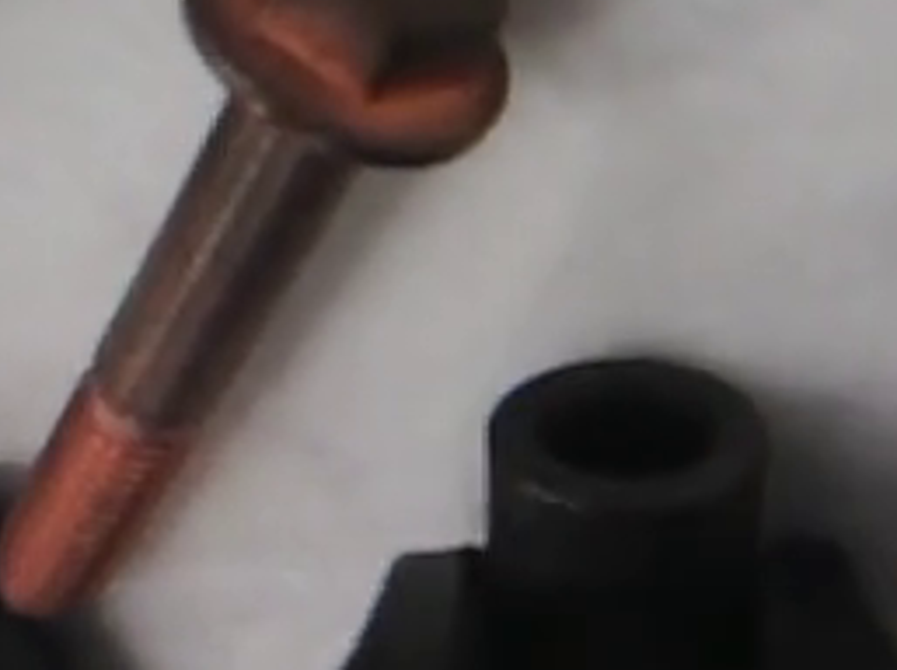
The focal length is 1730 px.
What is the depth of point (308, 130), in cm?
9.4
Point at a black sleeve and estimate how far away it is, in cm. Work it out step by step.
Location: (626, 647)
Edge pixels: (491, 639), (763, 647)
Size in the image = sqrt((763 - 491)^2 + (647 - 639)^2) = 272 px
True size ≈ 1.6 cm
Depth = focal length * true size / size in the image = 1730 * 1.6 / 272 = 10.2 cm
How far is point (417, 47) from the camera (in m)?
0.092
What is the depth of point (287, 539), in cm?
13.0
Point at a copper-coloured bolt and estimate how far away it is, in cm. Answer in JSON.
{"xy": [256, 186], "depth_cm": 10.1}
